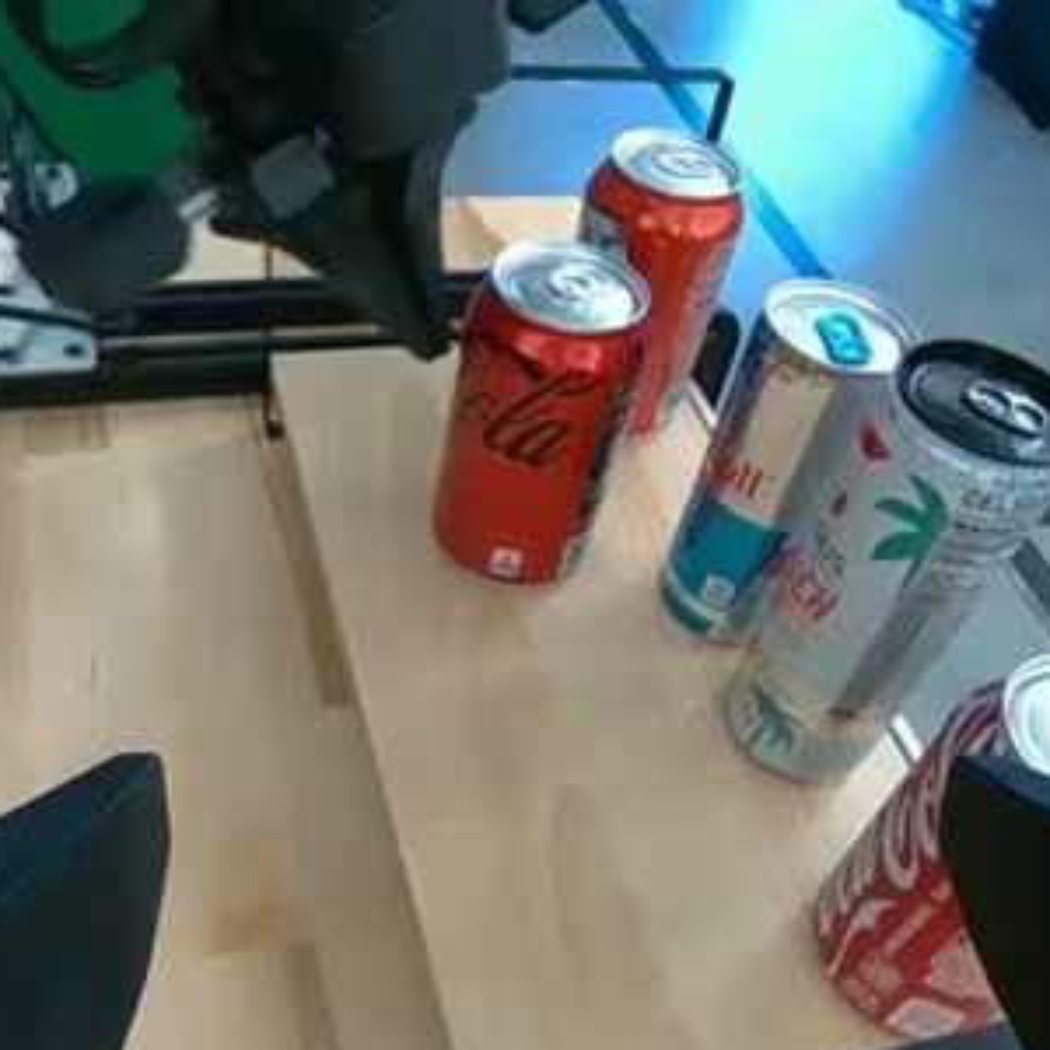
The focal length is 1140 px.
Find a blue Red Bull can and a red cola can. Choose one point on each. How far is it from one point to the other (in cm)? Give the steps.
Blue Red Bull can: pixel (813, 386), depth ≈ 35.9 cm
Red cola can: pixel (558, 309), depth ≈ 37.3 cm
Difference across the image ≈ 8.4 cm
Depth difference = 37.3 - 35.9 = 1.4 cm
Distance = √(difference across the image² + depth difference²) = √(8.4² + 1.4²) = 8.5 cm
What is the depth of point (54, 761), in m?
0.426
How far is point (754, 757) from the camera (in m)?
0.409
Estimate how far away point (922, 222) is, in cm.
256.6
